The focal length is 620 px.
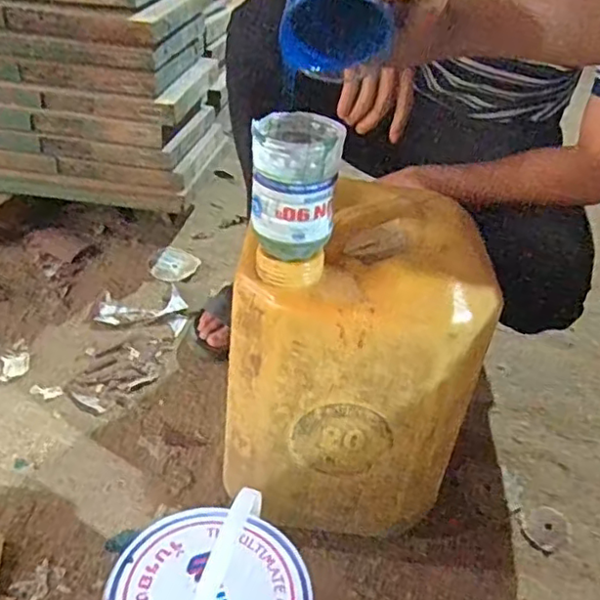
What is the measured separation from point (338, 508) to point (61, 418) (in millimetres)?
423

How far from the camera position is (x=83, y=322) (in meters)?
1.053

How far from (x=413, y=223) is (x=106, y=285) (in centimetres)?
67.8

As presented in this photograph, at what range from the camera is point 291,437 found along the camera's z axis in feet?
2.088

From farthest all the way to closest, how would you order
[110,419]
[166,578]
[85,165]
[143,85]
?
[85,165], [143,85], [110,419], [166,578]

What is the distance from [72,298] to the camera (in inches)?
43.49

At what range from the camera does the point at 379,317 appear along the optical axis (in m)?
0.555

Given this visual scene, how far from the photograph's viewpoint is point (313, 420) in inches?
24.58

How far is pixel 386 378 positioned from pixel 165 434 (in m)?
0.411

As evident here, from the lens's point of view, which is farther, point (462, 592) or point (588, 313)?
point (588, 313)

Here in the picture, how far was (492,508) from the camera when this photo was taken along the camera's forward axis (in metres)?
0.824

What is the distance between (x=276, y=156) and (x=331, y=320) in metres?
0.155

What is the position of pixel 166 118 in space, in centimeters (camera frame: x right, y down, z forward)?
(-23.3, -31.7, 108.8)

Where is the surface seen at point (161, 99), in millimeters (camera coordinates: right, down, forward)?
(-243, -353, 1095)

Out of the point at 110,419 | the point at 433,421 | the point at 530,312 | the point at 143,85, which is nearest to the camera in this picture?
the point at 433,421

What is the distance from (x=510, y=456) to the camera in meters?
0.904

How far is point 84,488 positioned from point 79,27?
0.734 meters

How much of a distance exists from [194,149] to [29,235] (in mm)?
373

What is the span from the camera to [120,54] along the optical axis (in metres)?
1.043

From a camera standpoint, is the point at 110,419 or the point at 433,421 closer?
the point at 433,421

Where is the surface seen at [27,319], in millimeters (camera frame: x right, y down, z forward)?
(-456, 32, 1043)

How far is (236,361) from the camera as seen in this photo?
63.3 cm

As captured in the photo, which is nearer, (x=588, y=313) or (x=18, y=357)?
(x=18, y=357)
